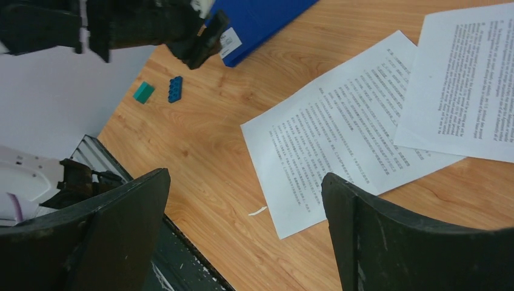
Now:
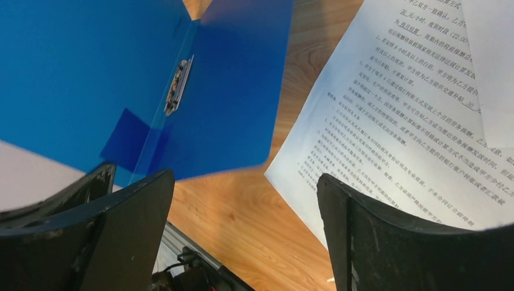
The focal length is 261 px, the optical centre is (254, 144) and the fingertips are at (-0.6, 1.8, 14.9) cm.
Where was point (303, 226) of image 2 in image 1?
[251, 170]
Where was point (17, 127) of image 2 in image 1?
out of view
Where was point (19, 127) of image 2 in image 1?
out of view
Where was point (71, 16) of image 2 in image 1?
out of view
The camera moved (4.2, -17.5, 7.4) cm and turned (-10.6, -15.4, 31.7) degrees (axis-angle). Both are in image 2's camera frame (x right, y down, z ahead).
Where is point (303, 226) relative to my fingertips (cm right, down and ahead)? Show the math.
Same point in image 1: (251, 170)
Lens distortion: small
Corrected for the turn = (251, 170) rotated by (10.6, 15.4, -31.7) degrees = (321, 102)
Parallax in y = 102 - 226 = -124 px
Pixels from centre = 102 - 144 = -42 px
Depth = (focal length * move down - pixels from centre * move ahead) / parallax = (261 * (-17.5) - (-42) * 7.4) / (-124) = (-4567.5 - (-310.8)) / (-124) = -4256.7 / (-124) = 34.3 cm
Right of the camera = (x - centre x) * depth / focal length = (303 - 254) * 34.3 / 261 = 6.4 cm
Down from the camera = (y - centre y) * depth / focal length = (226 - 144) * 34.3 / 261 = 10.8 cm
Offset = (right, down, depth) - fingertips = (6.4, 10.8, 34.3) - (-0.6, 1.8, 14.9) = (7.0, 9.0, 19.4) cm
Between the fingers? no
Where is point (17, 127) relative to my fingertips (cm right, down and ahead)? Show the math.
Same point in image 1: out of view, so can't triangulate
Estimated depth ≈ 23.4 cm
Right of the camera ≈ -21.5 cm
Down from the camera ≈ -1.5 cm
Offset = (right, down, depth) - fingertips = (-21.5, -1.5, 23.4) - (-0.6, 1.8, 14.9) = (-20.9, -3.3, 8.5) cm
Between the fingers? no
